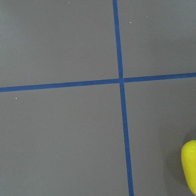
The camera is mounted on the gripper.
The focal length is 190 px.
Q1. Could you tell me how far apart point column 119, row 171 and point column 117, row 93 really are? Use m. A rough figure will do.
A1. 0.16 m

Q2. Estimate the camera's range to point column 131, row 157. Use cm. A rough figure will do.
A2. 39 cm

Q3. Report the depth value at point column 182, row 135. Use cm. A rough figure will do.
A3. 40 cm

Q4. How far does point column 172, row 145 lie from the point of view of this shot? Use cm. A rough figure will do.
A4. 40 cm

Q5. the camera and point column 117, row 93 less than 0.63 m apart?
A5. yes

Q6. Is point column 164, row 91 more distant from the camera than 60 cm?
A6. no

